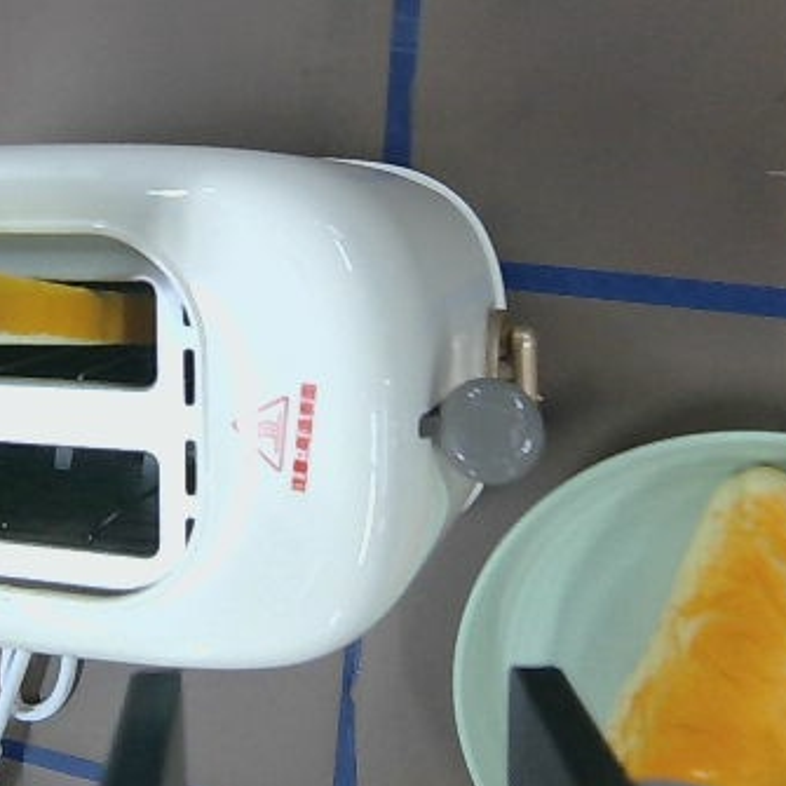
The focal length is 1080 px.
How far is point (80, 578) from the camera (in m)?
0.27
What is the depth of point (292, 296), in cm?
24.2
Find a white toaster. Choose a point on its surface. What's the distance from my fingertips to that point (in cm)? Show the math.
Where the fingertips would meet: pixel (345, 736), depth ≈ 16.0 cm
White toaster: pixel (224, 493), depth ≈ 25.3 cm
Forward = object depth - fingertip depth = 25.3 - 16.0 = 9.3 cm
Right of the fingertips ≈ -2.2 cm
Down from the fingertips ≈ -2.1 cm
Straight-line distance = √(forward² + right² + down²) = √(9.3² + (-2.2)² + (-2.1)²) = 9.8 cm
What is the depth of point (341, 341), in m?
0.24
